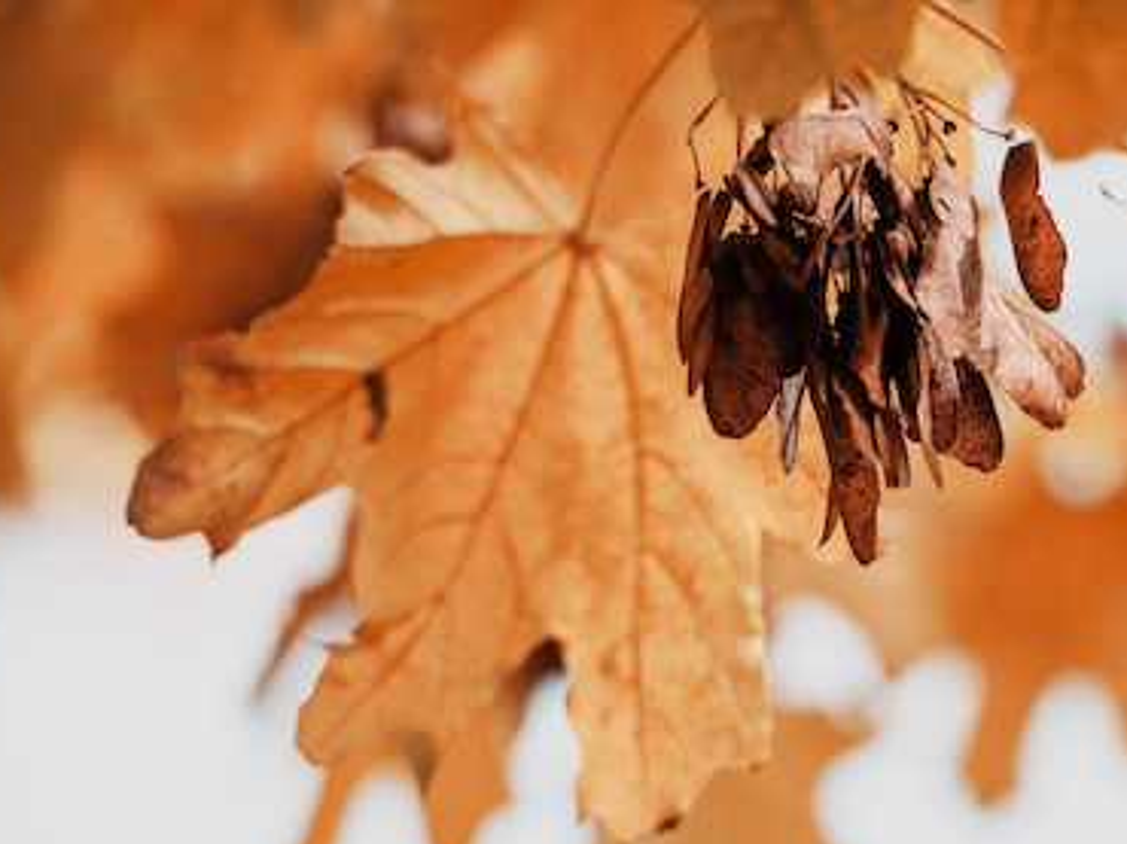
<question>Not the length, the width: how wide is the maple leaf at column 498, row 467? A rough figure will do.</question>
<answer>Around 10 centimetres, I'd say.</answer>
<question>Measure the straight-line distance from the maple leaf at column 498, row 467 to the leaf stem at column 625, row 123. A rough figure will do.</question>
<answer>approx 5 centimetres</answer>
